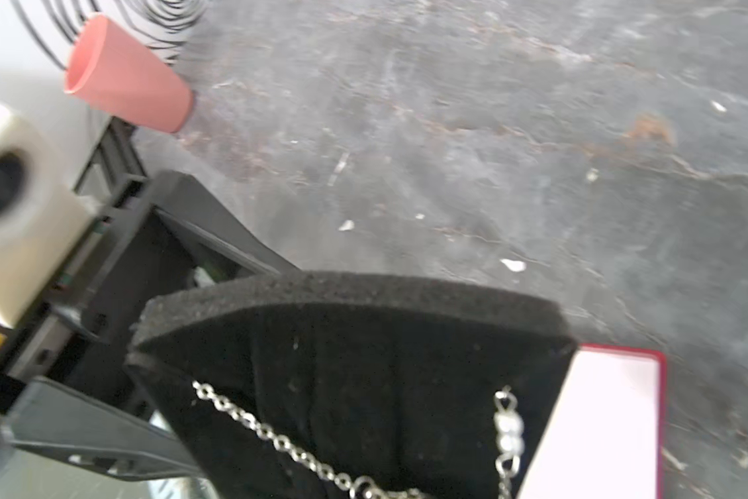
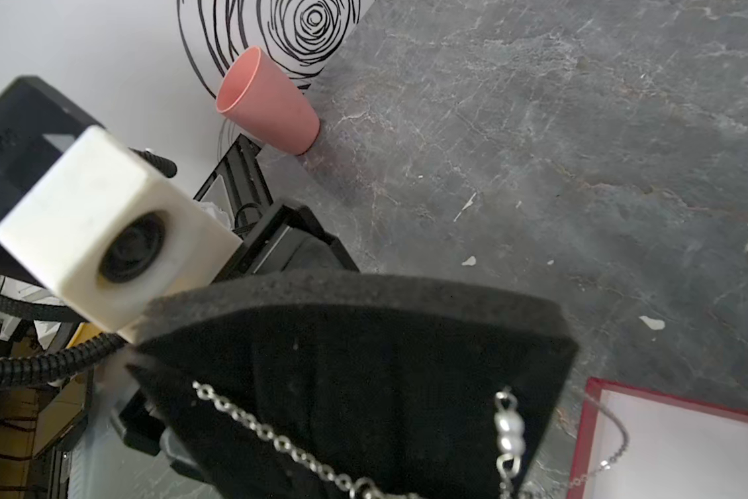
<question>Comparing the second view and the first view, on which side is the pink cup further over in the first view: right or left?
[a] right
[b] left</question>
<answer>b</answer>
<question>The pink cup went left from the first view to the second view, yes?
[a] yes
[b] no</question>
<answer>b</answer>
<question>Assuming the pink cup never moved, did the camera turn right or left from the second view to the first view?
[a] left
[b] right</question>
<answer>b</answer>
